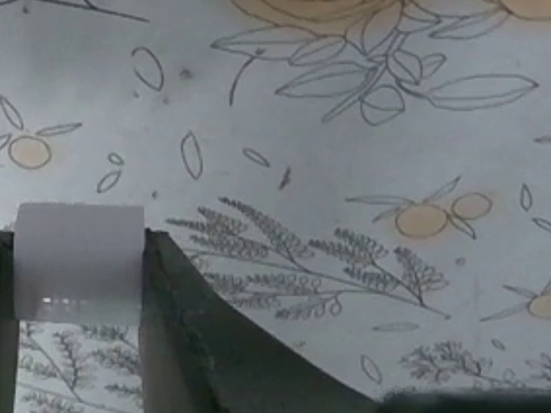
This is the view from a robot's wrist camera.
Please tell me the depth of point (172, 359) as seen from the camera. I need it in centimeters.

9.2

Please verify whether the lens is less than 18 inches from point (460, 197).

yes

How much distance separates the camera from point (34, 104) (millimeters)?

167

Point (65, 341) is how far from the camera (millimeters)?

223

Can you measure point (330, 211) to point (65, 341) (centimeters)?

8.1

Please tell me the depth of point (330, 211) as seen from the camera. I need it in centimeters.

19.7

